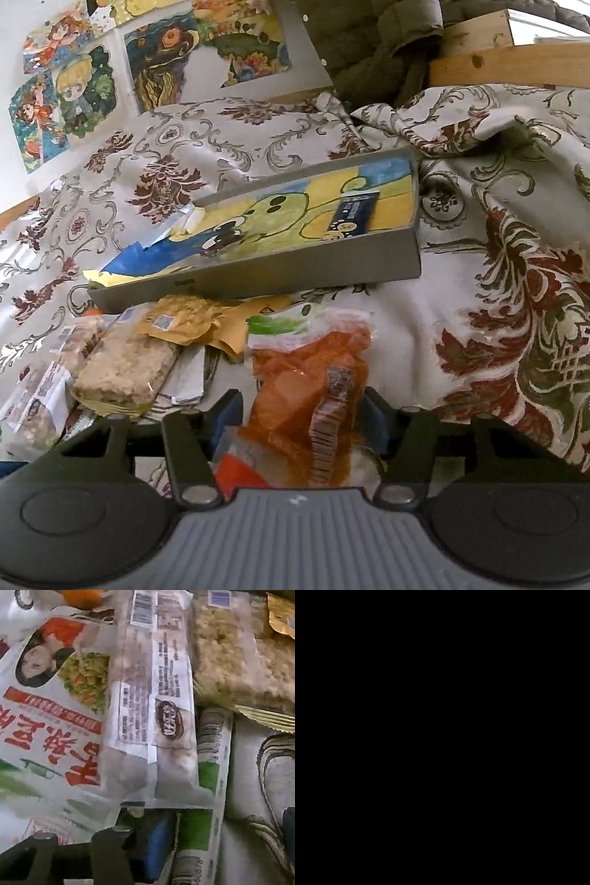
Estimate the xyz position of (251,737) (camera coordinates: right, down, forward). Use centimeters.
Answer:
(5.4, 0.0, 18.0)

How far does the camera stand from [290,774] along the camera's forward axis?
17.0 centimetres

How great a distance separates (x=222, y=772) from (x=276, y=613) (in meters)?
0.120

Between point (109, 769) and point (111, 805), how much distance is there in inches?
1.08

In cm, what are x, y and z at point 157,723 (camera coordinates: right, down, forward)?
(0.4, -0.6, 15.3)

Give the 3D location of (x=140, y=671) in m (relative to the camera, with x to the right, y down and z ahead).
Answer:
(-0.004, -0.031, 0.165)

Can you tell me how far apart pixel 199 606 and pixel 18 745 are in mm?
136

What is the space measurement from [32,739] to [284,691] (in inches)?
5.26

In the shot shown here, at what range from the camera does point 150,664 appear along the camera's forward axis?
0.169 meters

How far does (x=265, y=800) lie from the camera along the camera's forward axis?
0.158 meters

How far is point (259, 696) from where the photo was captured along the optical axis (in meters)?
0.182

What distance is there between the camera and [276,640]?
20.5cm

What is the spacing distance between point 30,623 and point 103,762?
126 millimetres

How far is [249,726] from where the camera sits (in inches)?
7.25

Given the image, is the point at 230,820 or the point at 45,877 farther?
the point at 230,820

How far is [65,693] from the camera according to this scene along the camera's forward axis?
18.9cm

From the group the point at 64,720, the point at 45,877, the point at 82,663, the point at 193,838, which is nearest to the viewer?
the point at 45,877

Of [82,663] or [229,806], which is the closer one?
[229,806]

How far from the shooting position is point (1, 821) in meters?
0.148

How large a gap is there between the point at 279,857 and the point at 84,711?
0.390 feet

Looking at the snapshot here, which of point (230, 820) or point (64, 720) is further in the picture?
point (64, 720)

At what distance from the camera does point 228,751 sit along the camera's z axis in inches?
6.86

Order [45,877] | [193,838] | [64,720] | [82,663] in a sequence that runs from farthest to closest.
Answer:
1. [82,663]
2. [64,720]
3. [193,838]
4. [45,877]
